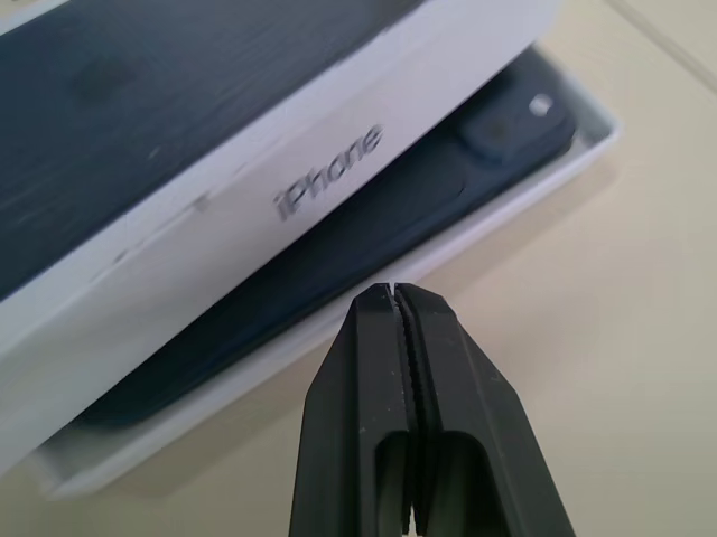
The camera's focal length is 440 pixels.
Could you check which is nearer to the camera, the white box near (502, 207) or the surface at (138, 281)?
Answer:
surface at (138, 281)
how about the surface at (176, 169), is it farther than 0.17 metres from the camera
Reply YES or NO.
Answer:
NO
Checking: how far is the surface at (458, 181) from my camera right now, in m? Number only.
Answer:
0.134
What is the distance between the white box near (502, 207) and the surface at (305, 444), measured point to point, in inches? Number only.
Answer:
4.1
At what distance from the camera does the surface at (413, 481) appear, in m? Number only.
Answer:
0.062
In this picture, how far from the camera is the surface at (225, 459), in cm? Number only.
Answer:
11.9
